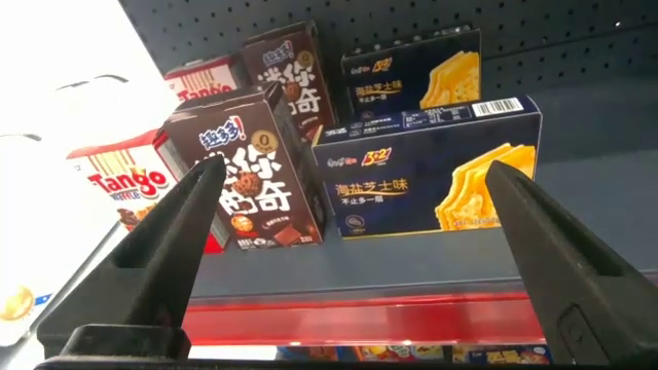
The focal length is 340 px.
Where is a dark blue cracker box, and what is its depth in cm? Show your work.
Location: (403, 162)
Edge pixels: (324, 184), (536, 158)
Span in pixels = √((536 - 324)² + (184 - 158)²) = 214 px
Real span ≈ 15.7 cm
Depth = focal length × real span / span in pixels = 340 × 15.7 / 214 = 24.9 cm
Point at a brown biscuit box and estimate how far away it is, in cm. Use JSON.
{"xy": [233, 123], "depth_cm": 24.6}
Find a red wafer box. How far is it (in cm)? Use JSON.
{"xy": [124, 169], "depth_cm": 28.4}
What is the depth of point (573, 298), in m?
0.08
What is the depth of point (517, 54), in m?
0.42
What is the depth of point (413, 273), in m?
0.27
